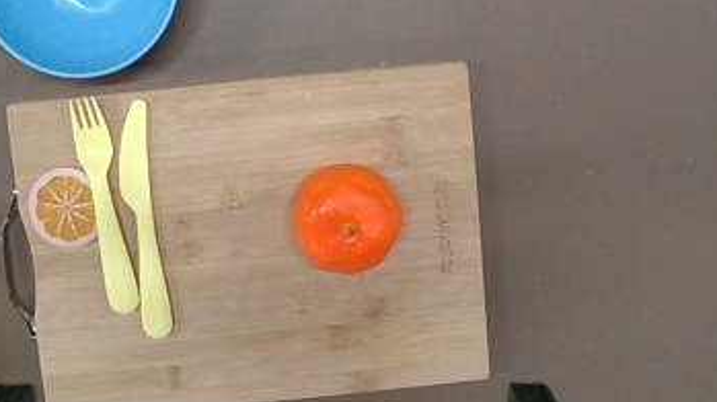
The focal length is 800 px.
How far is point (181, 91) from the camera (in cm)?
56.5
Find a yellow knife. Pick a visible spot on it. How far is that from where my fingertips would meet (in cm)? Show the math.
Where the fingertips would meet: at (274, 401), depth ≈ 16.4 cm
Yellow knife: at (134, 154), depth ≈ 56.4 cm
Ahead = object depth - fingertip depth = 56.4 - 16.4 = 40.0 cm
Right of the fingertips ≈ -12.4 cm
Down from the fingertips ≈ -2.4 cm
Straight-line distance = sqrt(ahead^2 + right^2 + down^2) = sqrt(40.0^2 + (-12.4)^2 + (-2.4)^2) = 41.9 cm
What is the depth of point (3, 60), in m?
0.571
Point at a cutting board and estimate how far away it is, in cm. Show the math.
Pixel: (270, 327)
Edges: (33, 261), (477, 221)
Apparent size = sqrt((477 - 33)^2 + (261 - 221)^2) = 446 px
Real size ≈ 32.2 cm
Depth = focal length * real size / apparent size = 800 * 32.2 / 446 = 57.8 cm
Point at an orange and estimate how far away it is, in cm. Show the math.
Pixel: (348, 216)
Edges: (294, 218), (401, 218)
Apparent size = 401 - 294 = 107 px
Real size ≈ 7.1 cm
Depth = focal length * real size / apparent size = 800 * 7.1 / 107 = 53.1 cm
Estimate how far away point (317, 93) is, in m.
0.566
